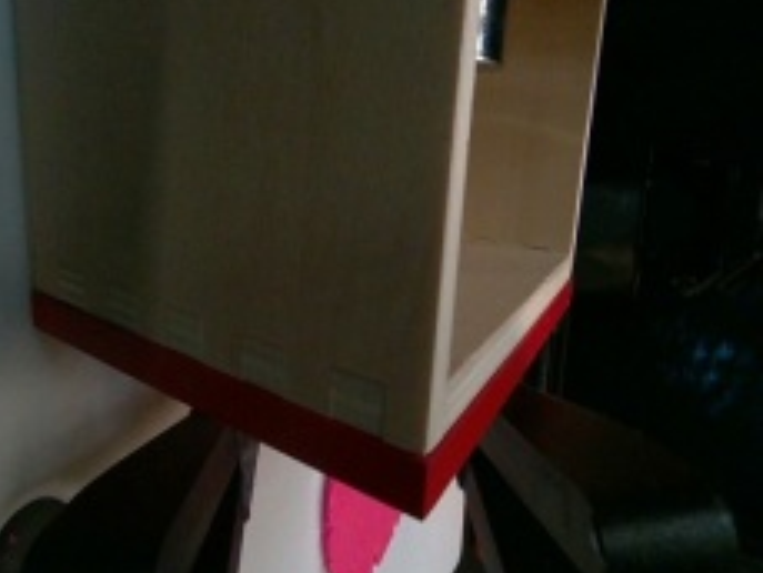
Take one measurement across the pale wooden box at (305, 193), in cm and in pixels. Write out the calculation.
Physical size ≈ 12.1 cm
Endpoints: (28, 193), (581, 193)
Size in pixels = 581 − 28 = 553 px
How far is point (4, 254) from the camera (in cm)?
8.9
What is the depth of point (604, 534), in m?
0.072
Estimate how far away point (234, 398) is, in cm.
7.4
